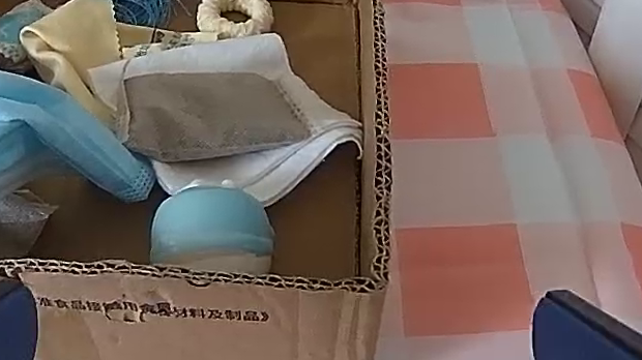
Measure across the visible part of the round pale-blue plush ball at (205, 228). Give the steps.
Actual size: about 4.6 cm
Endpoints: (150, 224), (273, 233)
Apparent size = sqrt((273 - 150)^2 + (233 - 224)^2) = 123 px
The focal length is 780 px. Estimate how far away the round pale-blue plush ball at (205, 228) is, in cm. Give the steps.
Depth = focal length * actual size / apparent size = 780 * 4.6 / 123 = 29.2 cm
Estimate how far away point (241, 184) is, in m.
0.320
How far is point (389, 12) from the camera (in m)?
0.458
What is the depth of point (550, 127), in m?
0.390
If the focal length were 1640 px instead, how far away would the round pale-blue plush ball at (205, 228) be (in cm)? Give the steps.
Depth = focal length * actual size / apparent size = 1640 * 4.6 / 123 = 61.3 cm
